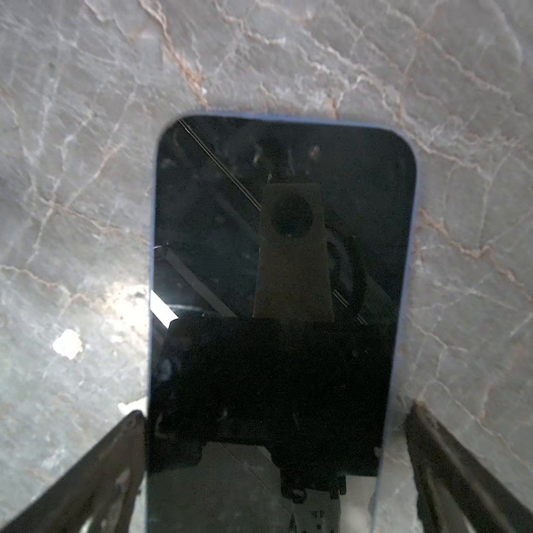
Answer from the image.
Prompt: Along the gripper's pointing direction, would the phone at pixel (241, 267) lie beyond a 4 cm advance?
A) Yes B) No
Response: B

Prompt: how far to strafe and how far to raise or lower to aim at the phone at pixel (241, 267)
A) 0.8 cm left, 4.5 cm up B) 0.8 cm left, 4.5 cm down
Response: A

